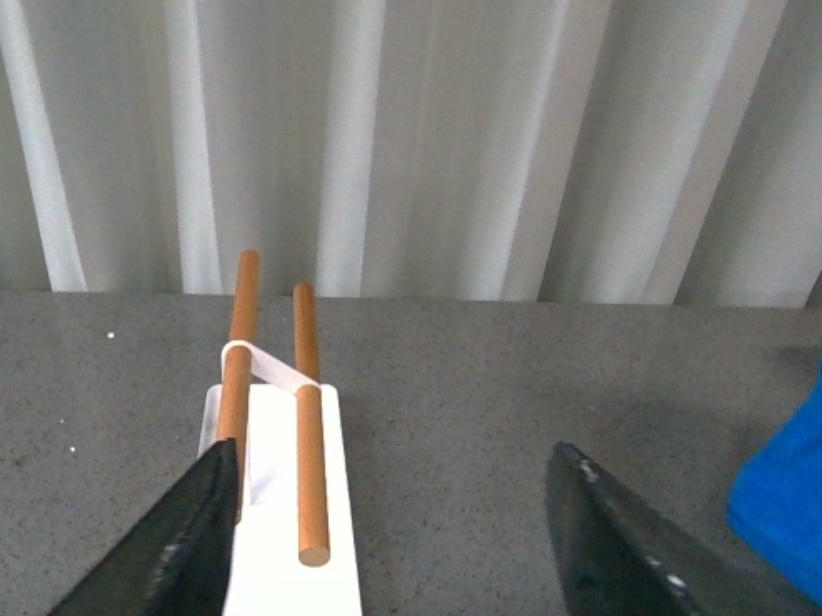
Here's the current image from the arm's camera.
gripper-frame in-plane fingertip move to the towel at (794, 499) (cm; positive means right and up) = (26, -21)
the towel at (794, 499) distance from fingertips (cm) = 39
